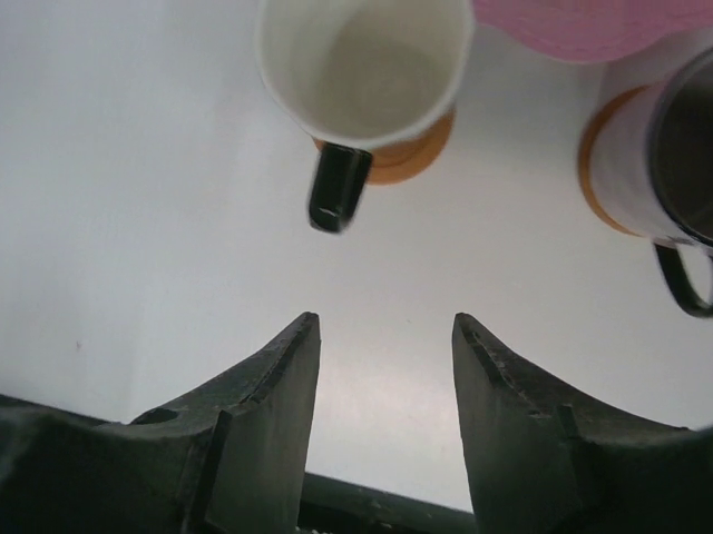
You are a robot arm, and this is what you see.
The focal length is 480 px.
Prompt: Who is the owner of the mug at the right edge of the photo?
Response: The photo cannot show who owns it.

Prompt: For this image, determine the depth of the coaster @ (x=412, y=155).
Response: 0.291 m

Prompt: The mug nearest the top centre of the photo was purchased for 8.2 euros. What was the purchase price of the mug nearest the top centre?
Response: 8.2 euros.

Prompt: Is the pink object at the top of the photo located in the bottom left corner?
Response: No, it is at the top right.

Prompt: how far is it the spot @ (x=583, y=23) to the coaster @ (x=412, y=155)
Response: 0.122 m

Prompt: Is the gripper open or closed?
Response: It is open.

